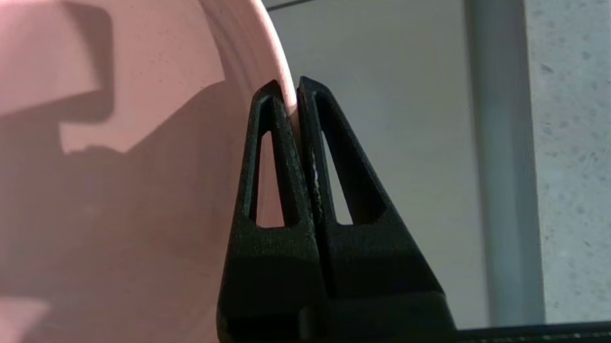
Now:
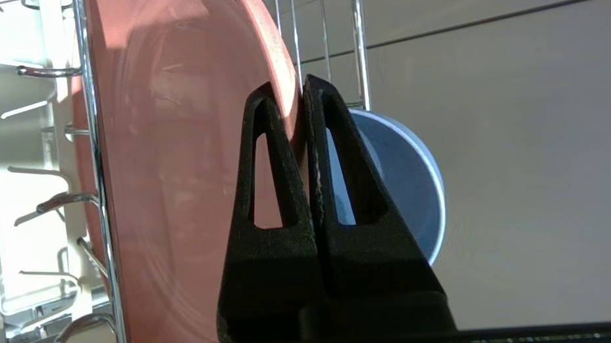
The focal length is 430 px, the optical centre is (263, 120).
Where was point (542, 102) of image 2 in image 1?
[308, 76]
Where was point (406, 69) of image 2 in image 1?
hidden
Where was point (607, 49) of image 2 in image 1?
[346, 33]
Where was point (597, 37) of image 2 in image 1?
[340, 23]
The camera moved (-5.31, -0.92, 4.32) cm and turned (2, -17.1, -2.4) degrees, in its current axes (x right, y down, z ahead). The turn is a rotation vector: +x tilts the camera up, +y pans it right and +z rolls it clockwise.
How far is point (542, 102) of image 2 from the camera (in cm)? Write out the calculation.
Match in image 1: (308, 76)
Lens distortion: small
With the camera's turn undone = (308, 76) rotated by (-2, 17.1, 2.4) degrees = (447, 93)
Shift in x = 447 − 542 = -95 px
Pixels from centre = 447 − 263 = 184 px
Depth = (focal length × move right − pixels from centre × move ahead) ÷ shift = (430 × (-5.31) − 184 × 4.32) ÷ (-95) = (-2283.3 − 794.88) ÷ (-95) = -3078.18 ÷ (-95) = 32.4 cm
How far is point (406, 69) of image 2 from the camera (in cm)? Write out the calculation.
Match in image 1: hidden, so can't triangulate
Estimated depth ≈ 41.6 cm
